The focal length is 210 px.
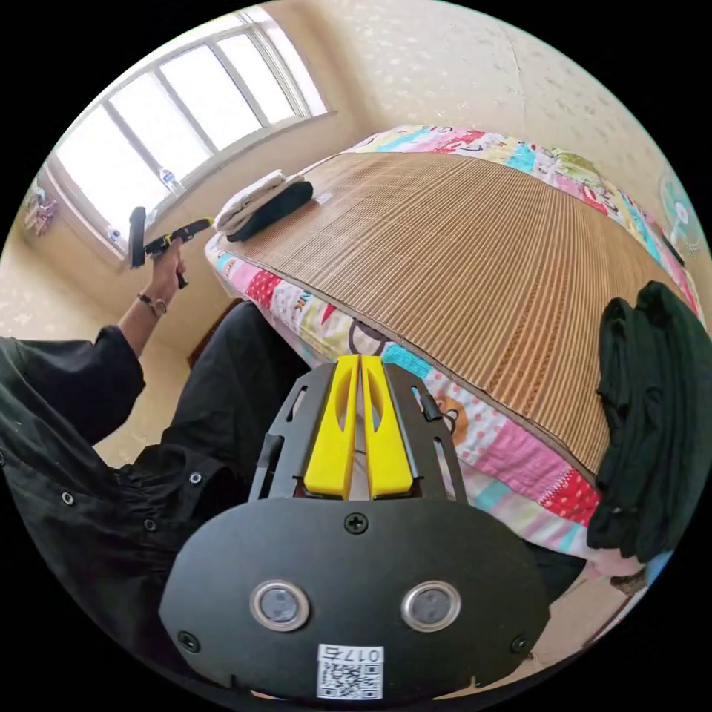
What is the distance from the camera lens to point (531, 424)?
23.4cm

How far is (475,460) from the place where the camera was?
270 millimetres
